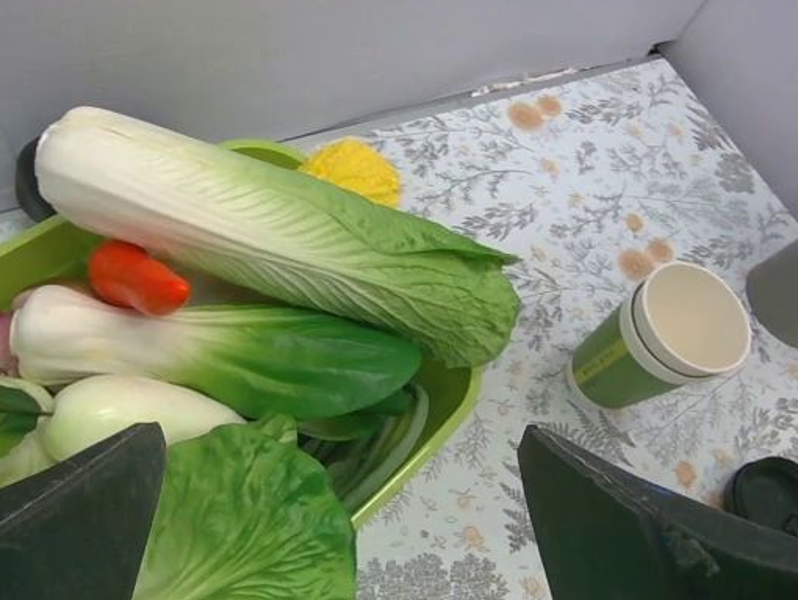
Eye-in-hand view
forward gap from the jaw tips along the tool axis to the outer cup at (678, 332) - 22.7 centimetres
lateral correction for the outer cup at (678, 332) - right
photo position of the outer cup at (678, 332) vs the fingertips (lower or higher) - higher
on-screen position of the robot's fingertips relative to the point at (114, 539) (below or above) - above
